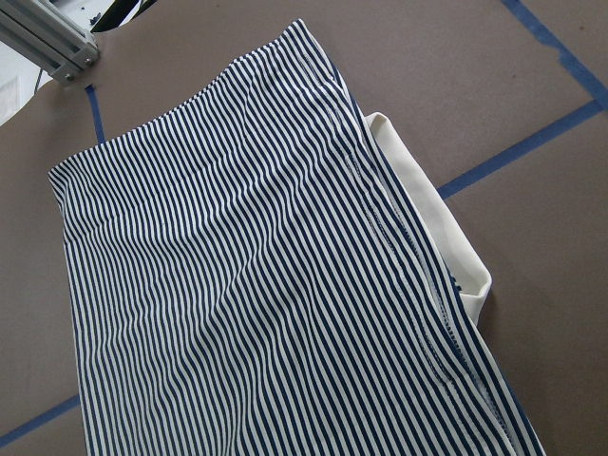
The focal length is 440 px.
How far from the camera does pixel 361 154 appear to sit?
13.10 inches

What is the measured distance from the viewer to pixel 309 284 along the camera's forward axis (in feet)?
1.083

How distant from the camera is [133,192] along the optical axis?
1.449 feet

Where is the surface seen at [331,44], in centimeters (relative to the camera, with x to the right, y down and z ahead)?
(2.4, -16.8, 40.4)

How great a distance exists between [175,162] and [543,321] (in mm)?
339

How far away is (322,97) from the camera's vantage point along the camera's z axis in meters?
0.374

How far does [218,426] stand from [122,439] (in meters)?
0.093

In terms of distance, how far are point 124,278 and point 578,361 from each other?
36.6 centimetres

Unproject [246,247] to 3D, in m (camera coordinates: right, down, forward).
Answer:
(-0.049, 0.018, 0.369)

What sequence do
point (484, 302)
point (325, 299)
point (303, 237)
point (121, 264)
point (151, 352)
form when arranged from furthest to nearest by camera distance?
point (121, 264), point (151, 352), point (303, 237), point (325, 299), point (484, 302)

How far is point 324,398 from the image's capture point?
299 millimetres

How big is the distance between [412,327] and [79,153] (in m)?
0.389

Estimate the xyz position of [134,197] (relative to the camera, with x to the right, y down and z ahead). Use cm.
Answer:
(-17.1, -2.9, 44.0)

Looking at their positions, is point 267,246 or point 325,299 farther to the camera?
point 267,246

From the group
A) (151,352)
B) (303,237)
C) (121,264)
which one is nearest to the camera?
(303,237)

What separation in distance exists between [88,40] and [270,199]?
333 millimetres

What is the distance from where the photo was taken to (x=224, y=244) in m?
0.377

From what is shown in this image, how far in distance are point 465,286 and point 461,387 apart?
2.42 inches

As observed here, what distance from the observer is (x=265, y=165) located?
1.272 feet

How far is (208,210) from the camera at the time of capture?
1.302 feet

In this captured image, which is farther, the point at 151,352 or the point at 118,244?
the point at 118,244

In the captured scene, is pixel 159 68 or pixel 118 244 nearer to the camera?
pixel 118 244

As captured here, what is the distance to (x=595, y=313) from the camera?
0.256m
